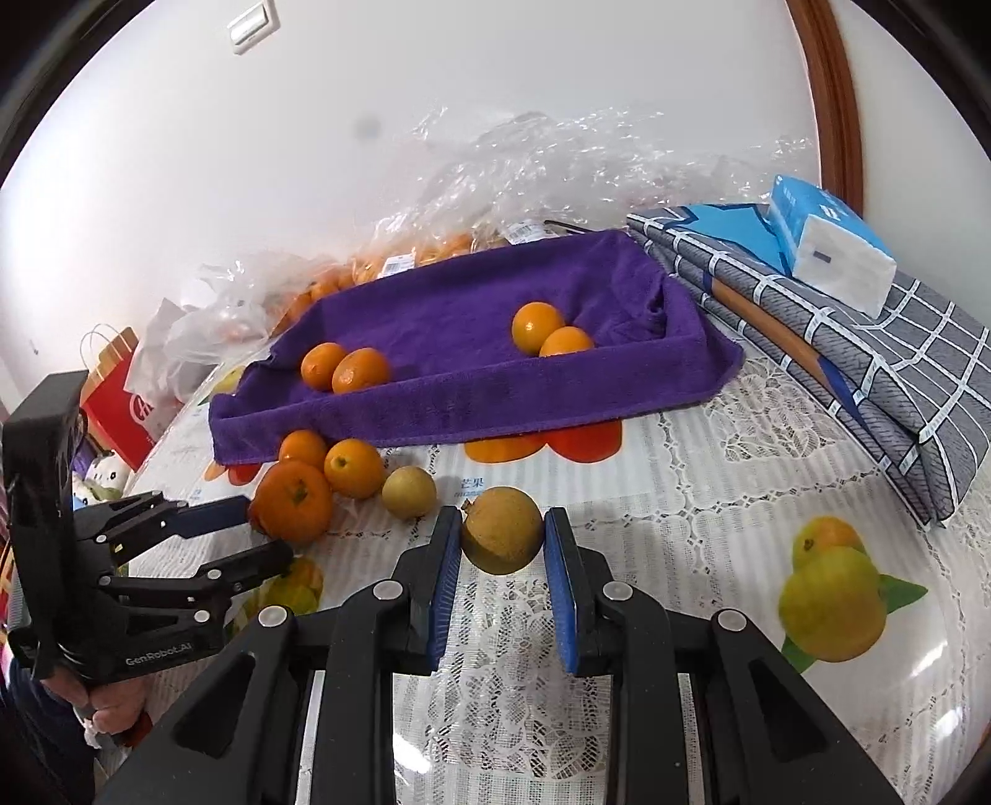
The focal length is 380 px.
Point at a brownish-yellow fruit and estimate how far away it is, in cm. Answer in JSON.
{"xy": [503, 526], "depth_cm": 10.6}
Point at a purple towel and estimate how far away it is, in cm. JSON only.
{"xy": [462, 384], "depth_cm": 18.7}
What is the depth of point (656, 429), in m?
0.180
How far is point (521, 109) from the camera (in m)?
0.366
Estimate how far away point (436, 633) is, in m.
0.072
